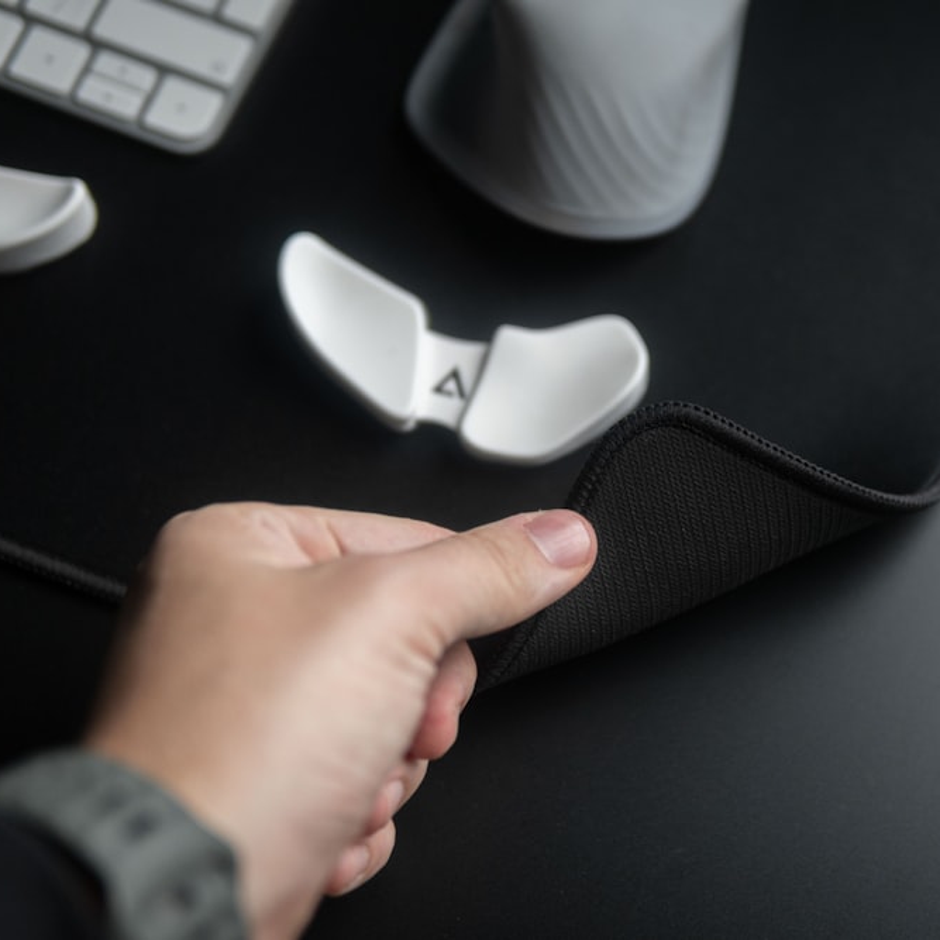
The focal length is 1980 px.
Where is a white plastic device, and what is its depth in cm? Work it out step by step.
Location: (462, 374)
Edges: (285, 303), (629, 410)
Apparent span = sqrt((629 - 285)^2 + (410 - 303)^2) = 360 px
Actual span: about 8.5 cm
Distance from the camera = focal length * actual span / apparent span = 1980 * 8.5 / 360 = 46.8 cm
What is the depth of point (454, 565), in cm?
39.6
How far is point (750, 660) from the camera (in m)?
0.45
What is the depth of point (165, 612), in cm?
38.1
